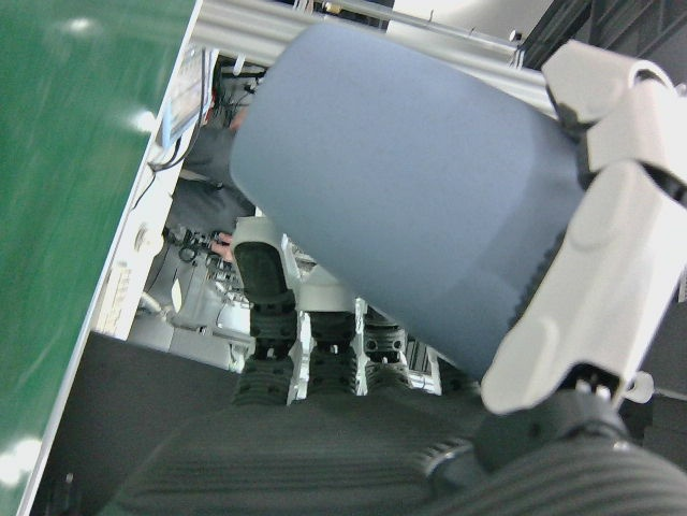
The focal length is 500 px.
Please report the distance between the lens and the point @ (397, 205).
102 mm
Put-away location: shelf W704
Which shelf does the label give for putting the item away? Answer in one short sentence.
The label gives shelf W704.
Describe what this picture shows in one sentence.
A robotic hand with white and black jointed fingers holds a smooth, rounded light blue-grey object beside a shiny green surface, with a cluttered indoor workspace in the background.
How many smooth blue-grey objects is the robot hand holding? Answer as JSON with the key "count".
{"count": 1}
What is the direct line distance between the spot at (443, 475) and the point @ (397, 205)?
52 mm
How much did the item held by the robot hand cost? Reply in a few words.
Can't tell from the photo.
